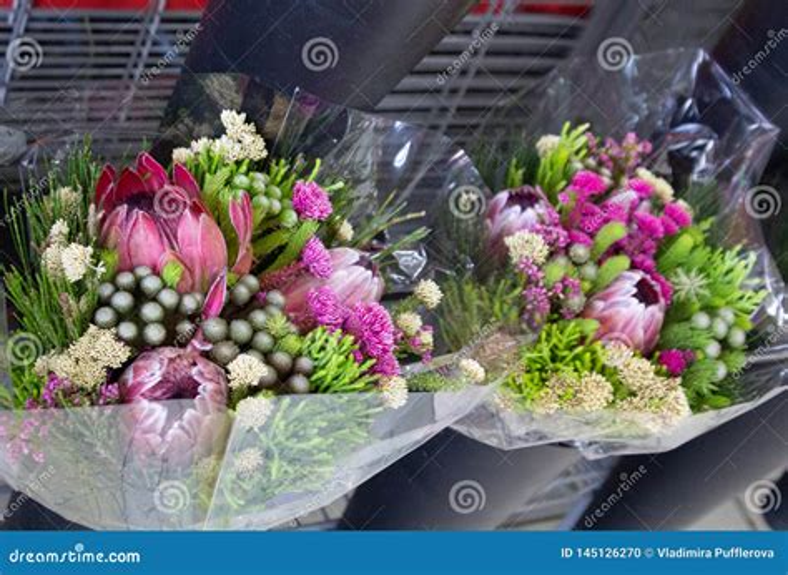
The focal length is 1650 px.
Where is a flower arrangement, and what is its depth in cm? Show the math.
Position in the image: (609, 288)
Edges: (506, 172), (725, 404)
Apparent size = sqrt((725 - 506)**2 + (404 - 172)**2) = 319 px
Actual size ~ 30.3 cm
Distance from the camera = focal length * actual size / apparent size = 1650 * 30.3 / 319 = 156.7 cm
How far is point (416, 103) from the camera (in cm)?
174.7
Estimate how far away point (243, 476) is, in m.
1.334
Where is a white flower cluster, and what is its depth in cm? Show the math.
Position in the image: (228, 142)
Edges: (173, 152), (261, 137)
Apparent size = sqrt((261 - 173)**2 + (152 - 137)**2) = 89 px
Actual size ~ 7.7 cm
Distance from the camera = focal length * actual size / apparent size = 1650 * 7.7 / 89 = 142.8 cm
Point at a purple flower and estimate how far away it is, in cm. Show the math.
Position in the image: (629, 311)
Edges: (610, 285), (654, 346)
Apparent size = sqrt((654 - 610)**2 + (346 - 285)**2) = 75 px
Actual size ~ 7.0 cm
Distance from the camera = focal length * actual size / apparent size = 1650 * 7.0 / 75 = 154.0 cm
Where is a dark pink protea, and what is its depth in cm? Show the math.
Position in the image: (168, 223)
Edges: (97, 186), (250, 265)
Apparent size = sqrt((250 - 97)**2 + (265 - 186)**2) = 172 px
Actual size ~ 13.9 cm
Distance from the camera = focal length * actual size / apparent size = 1650 * 13.9 / 172 = 133.3 cm
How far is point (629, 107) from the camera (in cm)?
176.2
